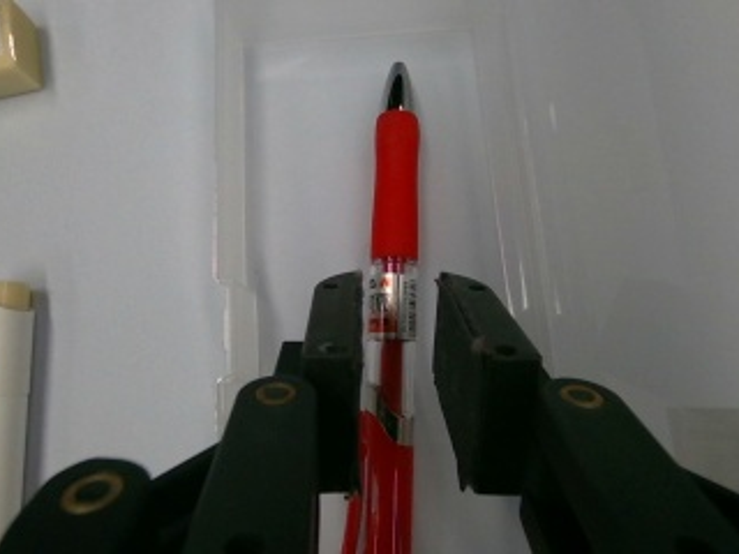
In this image, the depth of the point at 578,40 is roughly 14.3 cm.
Comparing the point at 167,412 and the point at 474,469, the smaller distance from the camera belongs to the point at 474,469.
The point at 331,261 sits 13.1 cm from the camera.
From the viewpoint of this photo, the pen located at 391,208 is 12.2 cm away.
